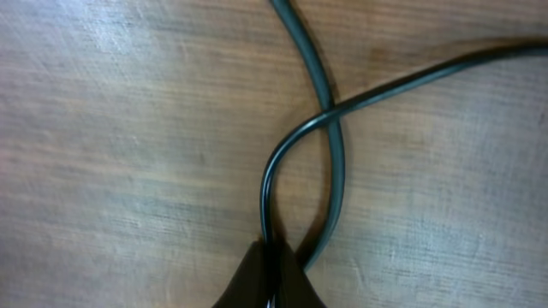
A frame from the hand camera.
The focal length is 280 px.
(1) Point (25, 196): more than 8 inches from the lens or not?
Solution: no
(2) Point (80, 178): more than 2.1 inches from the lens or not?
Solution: yes
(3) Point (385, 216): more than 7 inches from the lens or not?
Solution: no
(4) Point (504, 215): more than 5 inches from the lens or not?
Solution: no
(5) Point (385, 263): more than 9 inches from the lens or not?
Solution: no
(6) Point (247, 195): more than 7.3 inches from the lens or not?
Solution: no
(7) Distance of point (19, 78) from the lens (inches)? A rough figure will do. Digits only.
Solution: 3
